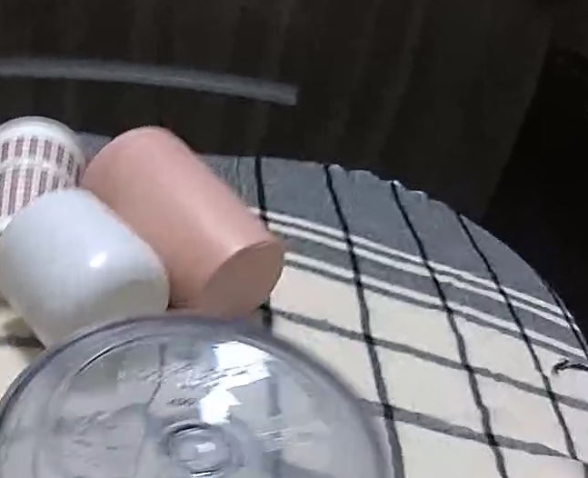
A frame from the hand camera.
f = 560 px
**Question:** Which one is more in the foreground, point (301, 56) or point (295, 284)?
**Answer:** point (295, 284)

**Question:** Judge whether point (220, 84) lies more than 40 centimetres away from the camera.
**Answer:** yes

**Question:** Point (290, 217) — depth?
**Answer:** 41.4 centimetres

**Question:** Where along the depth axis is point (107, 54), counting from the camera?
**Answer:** 87.9 centimetres

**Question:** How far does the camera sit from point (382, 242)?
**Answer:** 41.7 centimetres

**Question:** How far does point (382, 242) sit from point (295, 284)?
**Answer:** 10.3 centimetres

